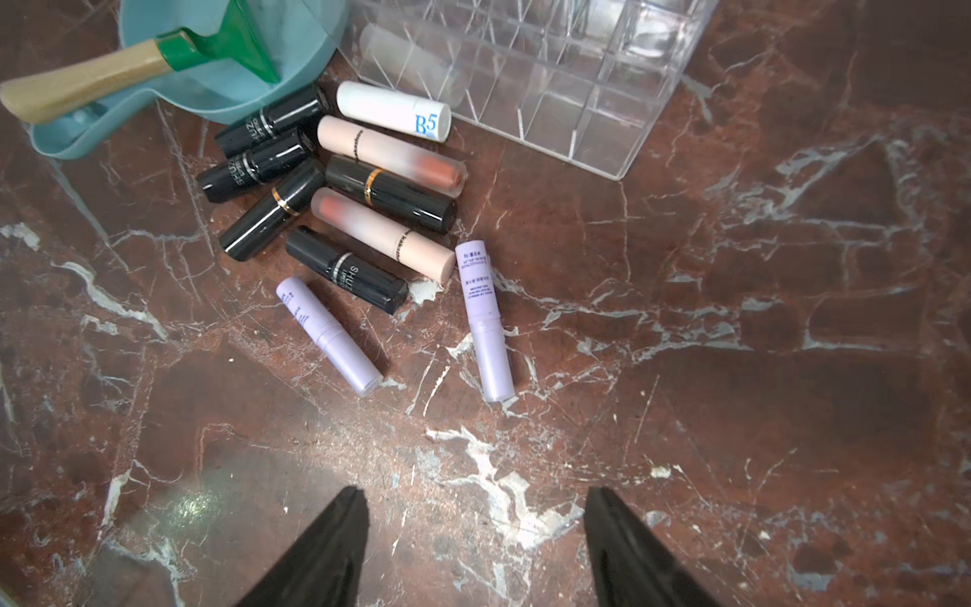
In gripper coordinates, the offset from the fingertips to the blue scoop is 0.177 metres to the left, 0.106 metres up and 0.208 metres forward.
